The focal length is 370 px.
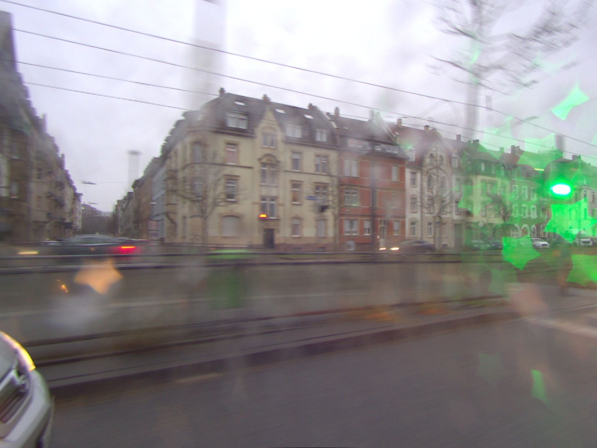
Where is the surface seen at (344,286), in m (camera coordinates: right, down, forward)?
(0.70, 0.91, 5.50)

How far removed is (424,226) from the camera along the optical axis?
51.1 m

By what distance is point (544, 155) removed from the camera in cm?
896

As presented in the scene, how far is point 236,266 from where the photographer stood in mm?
4789

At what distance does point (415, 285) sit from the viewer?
20.5ft

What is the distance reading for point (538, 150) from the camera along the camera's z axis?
8.91 metres

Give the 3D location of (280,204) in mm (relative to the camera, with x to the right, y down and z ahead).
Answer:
(-1940, -2031, 40569)

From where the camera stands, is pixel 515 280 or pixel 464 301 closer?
pixel 464 301

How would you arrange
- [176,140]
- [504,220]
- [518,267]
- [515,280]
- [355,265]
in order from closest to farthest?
[355,265], [515,280], [518,267], [176,140], [504,220]

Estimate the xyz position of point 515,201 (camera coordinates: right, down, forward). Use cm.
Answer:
(3764, -384, 6202)

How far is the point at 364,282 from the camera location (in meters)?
5.62

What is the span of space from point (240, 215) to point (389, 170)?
70.6ft

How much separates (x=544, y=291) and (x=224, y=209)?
32211 mm

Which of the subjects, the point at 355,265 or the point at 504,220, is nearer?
the point at 355,265

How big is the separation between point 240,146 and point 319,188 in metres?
21.6

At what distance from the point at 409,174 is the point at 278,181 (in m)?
20.0

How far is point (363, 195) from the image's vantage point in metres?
46.3

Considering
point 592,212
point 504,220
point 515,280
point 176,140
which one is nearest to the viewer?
point 515,280

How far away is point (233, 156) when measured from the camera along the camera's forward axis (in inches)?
1518

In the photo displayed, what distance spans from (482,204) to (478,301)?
187 ft

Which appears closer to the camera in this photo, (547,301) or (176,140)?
(547,301)

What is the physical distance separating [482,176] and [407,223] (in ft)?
58.2

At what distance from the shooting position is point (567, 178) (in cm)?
864
